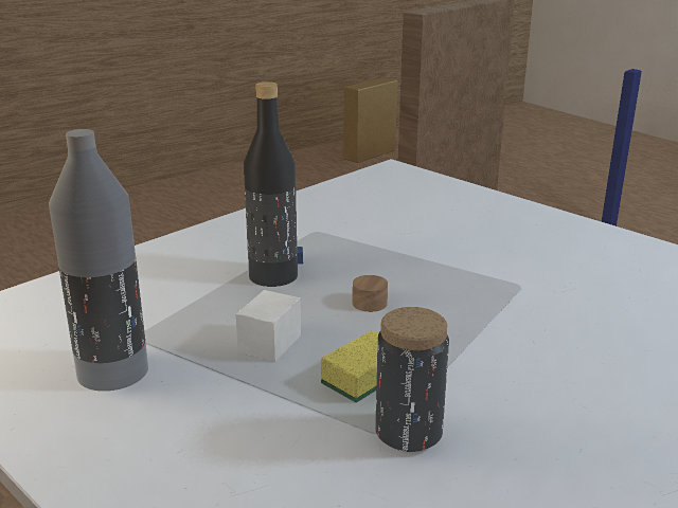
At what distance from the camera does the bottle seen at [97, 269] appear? 90.4 centimetres
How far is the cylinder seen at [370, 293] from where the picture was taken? 113.4 centimetres
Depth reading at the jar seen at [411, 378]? 82.0 centimetres
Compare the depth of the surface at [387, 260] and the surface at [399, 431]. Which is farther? The surface at [387, 260]
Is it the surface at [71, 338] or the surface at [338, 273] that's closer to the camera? The surface at [71, 338]
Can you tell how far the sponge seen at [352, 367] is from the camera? 94.8 centimetres
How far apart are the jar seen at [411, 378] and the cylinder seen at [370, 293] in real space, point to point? 32.4 centimetres
